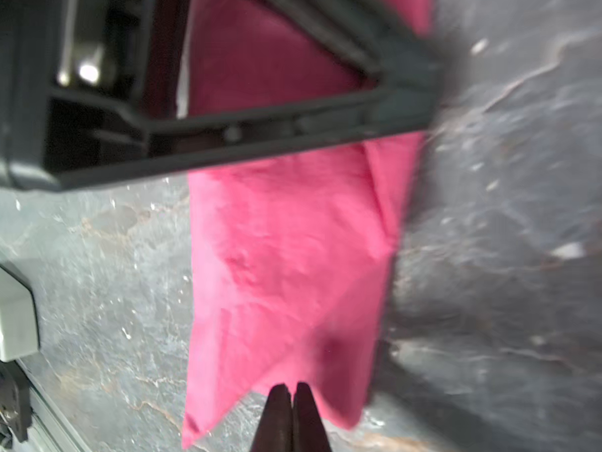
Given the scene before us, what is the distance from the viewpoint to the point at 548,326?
0.08m

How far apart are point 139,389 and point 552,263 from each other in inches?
8.14

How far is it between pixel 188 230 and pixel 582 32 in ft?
0.45

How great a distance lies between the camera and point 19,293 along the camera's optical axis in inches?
10.60

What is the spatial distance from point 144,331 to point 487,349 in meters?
0.16

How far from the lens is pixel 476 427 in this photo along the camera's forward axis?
0.300ft

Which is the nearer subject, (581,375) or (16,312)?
(581,375)

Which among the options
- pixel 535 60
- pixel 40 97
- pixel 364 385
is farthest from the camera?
pixel 364 385

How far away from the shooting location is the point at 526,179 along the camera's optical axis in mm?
77

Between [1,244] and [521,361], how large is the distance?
15.80 inches

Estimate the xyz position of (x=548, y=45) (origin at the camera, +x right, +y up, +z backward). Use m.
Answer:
(0.052, 0.036, -0.071)

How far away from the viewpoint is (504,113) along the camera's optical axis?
77mm

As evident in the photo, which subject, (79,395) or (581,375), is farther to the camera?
(79,395)

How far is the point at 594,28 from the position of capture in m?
0.07

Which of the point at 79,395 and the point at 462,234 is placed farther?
the point at 79,395

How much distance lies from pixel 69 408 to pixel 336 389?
0.27m

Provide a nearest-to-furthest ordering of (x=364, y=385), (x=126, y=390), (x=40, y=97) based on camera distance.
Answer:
(x=40, y=97) < (x=364, y=385) < (x=126, y=390)

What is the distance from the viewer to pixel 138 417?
19.9 centimetres

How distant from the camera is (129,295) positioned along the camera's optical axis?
0.18 metres

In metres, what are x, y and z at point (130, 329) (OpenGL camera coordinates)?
(-0.097, -0.054, -0.189)

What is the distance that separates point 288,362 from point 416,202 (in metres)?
0.06

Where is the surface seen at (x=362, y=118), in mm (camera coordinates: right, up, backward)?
(13, 22, -72)

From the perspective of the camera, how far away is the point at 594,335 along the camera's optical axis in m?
0.07
